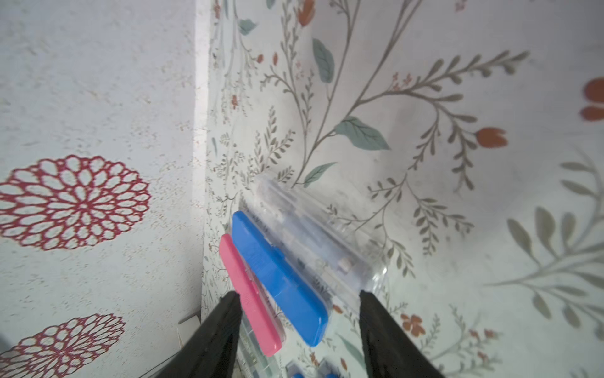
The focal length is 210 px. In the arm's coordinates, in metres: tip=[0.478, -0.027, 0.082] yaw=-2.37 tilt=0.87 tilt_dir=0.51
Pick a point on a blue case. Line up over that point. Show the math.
Blue case: at (277, 275)
Going straight down, the gripper lands at: (379, 251)
Offset right in the picture ≈ -0.090 m
Offset up in the picture ≈ -0.059 m
Picture right, in the arm's axes = (cos(yaw), sin(yaw)) = (cos(-2.37), sin(-2.37)) = (-0.717, -0.697)
Picture up, in the arm's axes = (-sin(yaw), cos(yaw)) = (0.697, -0.717)
Move = offset right * picture right + offset up * picture up = -0.090 * (-0.717, -0.697) + (-0.059) * (0.697, -0.717) = (0.023, 0.105) m
Goal = tip + move = (0.478, -0.027) + (0.023, 0.105) = (0.501, 0.078) m
Length of the move = sqrt(0.023^2 + 0.105^2) = 0.107 m
Already lined up (within 0.02 m)? 0.107 >= 0.02, so no
